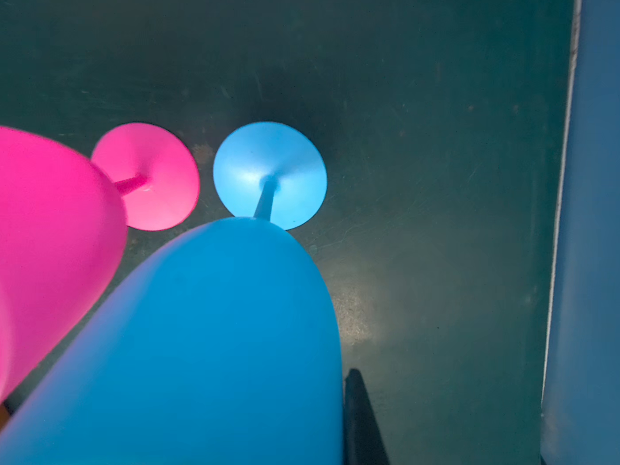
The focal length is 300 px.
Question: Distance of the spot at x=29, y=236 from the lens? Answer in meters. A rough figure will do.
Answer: I'd say 0.09 m.

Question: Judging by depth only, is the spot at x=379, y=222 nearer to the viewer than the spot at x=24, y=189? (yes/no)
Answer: No.

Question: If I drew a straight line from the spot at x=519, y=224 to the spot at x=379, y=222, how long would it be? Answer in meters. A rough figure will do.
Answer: Around 0.13 m.

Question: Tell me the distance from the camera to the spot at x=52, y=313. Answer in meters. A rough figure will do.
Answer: Roughly 0.10 m from the viewpoint.

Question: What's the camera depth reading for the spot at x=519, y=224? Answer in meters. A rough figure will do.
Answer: About 0.25 m from the camera.

